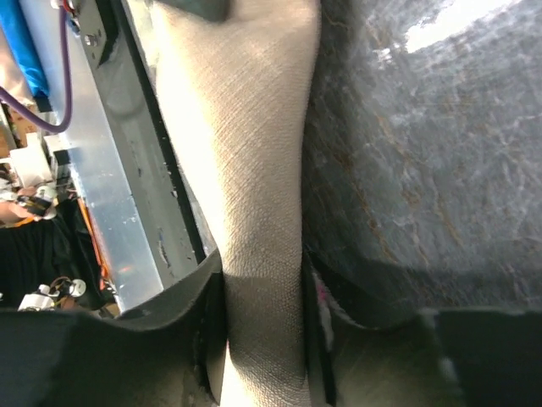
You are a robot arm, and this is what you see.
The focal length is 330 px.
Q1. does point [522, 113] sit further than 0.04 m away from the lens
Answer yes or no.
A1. Yes.

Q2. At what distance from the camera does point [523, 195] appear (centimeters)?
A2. The depth is 7.8 cm.

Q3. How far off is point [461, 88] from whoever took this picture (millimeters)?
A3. It's roughly 82 mm from the lens.

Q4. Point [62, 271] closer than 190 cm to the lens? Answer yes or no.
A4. Yes.

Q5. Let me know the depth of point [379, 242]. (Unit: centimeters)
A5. Roughly 11.6 cm from the viewpoint.

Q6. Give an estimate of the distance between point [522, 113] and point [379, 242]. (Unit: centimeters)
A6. Looks like 5.7 cm.

